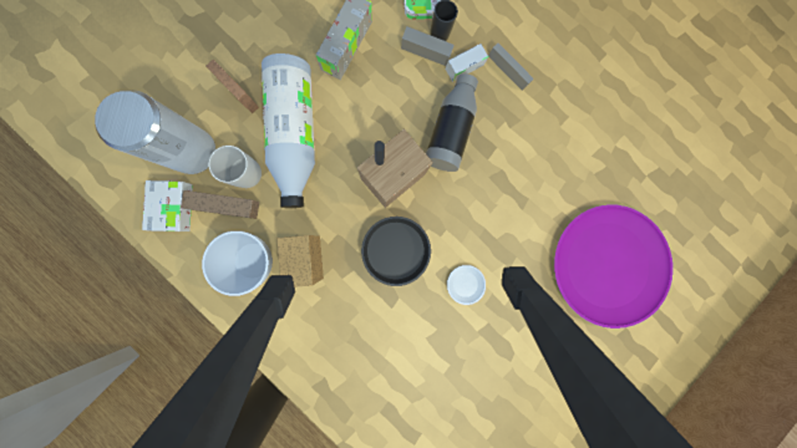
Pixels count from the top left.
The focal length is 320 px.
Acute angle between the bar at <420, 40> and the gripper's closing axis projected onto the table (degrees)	22
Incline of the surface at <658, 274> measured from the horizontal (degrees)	22
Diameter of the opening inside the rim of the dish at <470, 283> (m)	0.051
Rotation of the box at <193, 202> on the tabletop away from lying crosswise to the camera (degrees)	8
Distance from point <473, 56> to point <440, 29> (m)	0.060
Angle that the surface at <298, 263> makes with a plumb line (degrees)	90
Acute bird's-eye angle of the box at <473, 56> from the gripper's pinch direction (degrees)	27
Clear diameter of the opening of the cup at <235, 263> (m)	0.074
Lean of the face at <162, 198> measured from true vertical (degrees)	90
